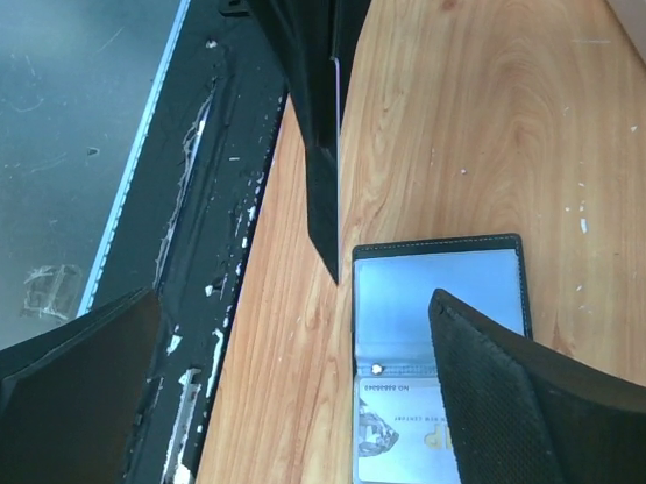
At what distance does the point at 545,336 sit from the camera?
28.4 centimetres

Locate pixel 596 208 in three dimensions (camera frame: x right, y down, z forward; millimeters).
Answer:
(161, -20, 299)

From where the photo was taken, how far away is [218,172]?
38.7 centimetres

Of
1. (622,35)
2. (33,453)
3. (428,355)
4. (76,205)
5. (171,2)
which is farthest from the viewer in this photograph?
(171,2)

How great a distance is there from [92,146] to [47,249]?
98 millimetres

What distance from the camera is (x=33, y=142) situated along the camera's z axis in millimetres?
459

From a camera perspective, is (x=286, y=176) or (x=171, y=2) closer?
(x=286, y=176)

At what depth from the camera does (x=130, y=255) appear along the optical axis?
382 mm

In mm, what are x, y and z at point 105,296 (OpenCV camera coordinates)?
(-166, 41, 377)

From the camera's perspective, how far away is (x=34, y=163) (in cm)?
45.0

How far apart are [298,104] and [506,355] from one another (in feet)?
0.408

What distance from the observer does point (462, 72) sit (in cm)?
35.5

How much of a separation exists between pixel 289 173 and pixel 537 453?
0.308 meters

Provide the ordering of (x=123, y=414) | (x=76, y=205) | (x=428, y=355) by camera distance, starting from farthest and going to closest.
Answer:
(x=76, y=205), (x=428, y=355), (x=123, y=414)

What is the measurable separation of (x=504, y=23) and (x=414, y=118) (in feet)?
0.311

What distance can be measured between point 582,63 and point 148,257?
333 mm

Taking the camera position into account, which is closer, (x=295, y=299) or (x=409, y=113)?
(x=295, y=299)

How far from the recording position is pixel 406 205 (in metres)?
0.334

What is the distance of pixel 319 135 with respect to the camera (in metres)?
0.183

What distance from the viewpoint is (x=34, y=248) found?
1.360 ft

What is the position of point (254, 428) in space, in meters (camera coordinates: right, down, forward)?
(-0.043, 0.117, 0.314)

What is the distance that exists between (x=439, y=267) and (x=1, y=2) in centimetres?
58.4

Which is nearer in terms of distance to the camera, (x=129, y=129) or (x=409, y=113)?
(x=409, y=113)
